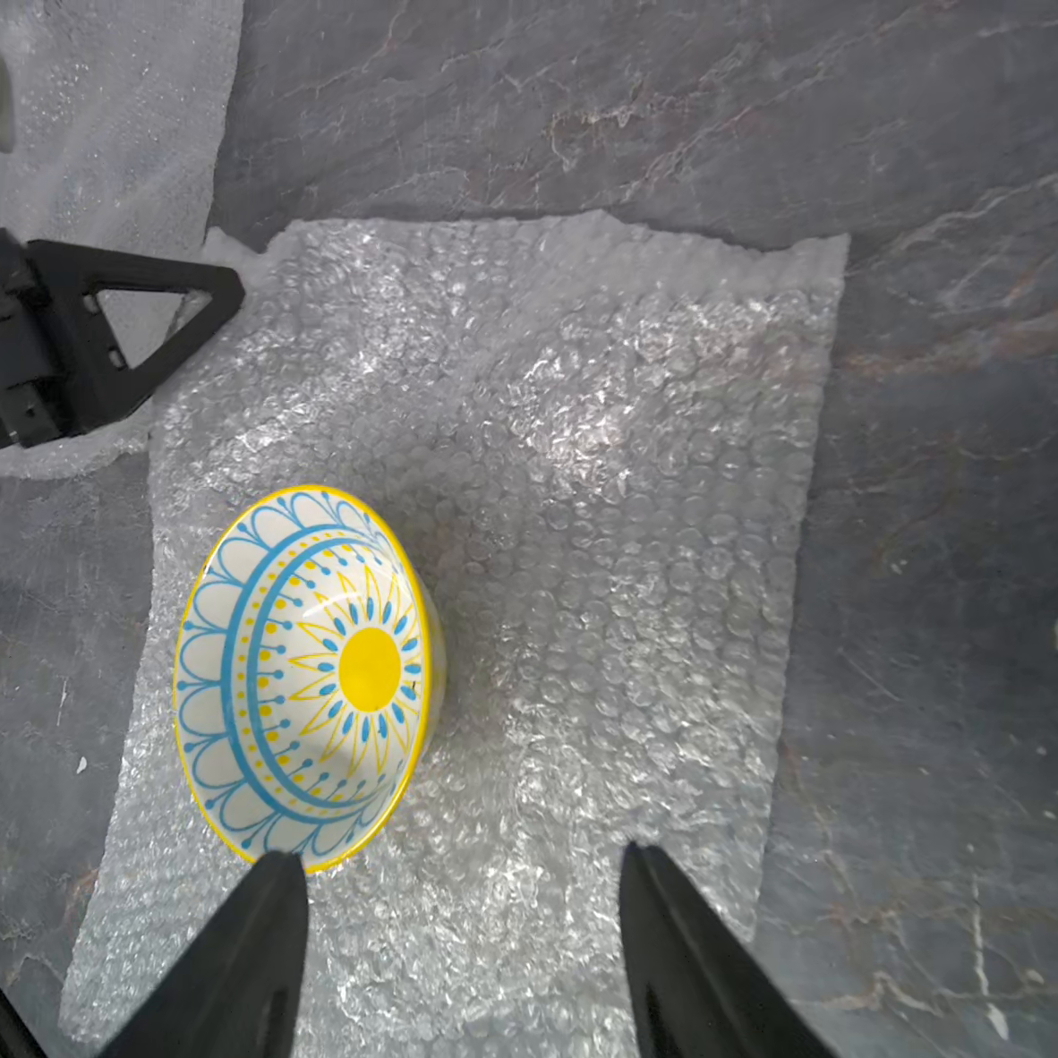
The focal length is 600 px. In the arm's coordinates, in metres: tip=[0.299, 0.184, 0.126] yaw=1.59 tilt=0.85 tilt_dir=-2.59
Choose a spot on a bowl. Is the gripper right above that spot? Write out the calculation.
Bowl: at (306, 669)
Going straight down, the gripper lands at: (647, 786)
Gap right in the image ~ -0.132 m
Gap up in the image ~ 0.036 m
Image right, in the arm's axes = (cos(yaw), sin(yaw)) = (cos(1.59), sin(1.59)) = (-0.019, 1.000)
Image up, in the arm's axes = (-sin(yaw), cos(yaw)) = (-1.000, -0.019)
Move = gap right * image right + gap up * image up = -0.132 * (-0.019, 1.000) + 0.036 * (-1.000, -0.019) = (-0.033, -0.133) m
New position = tip + move = (0.299, 0.184) + (-0.033, -0.133) = (0.266, 0.051) m
Distance to move = sqrt((-0.033)**2 + (-0.133)**2) = 0.137 m
Lined up (within 0.02 m)? 0.137 >= 0.02, so no
